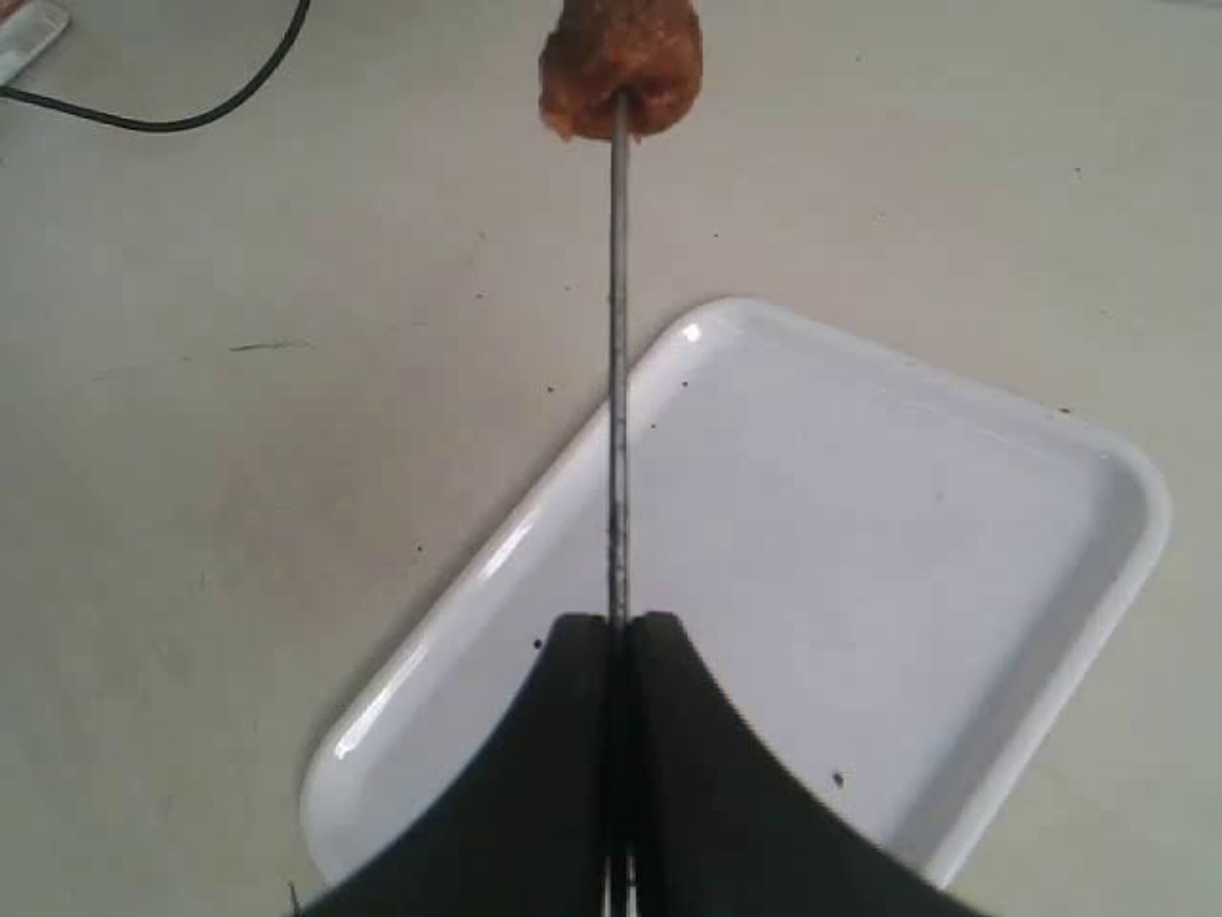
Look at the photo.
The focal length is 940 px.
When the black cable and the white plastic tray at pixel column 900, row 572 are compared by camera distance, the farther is the black cable.
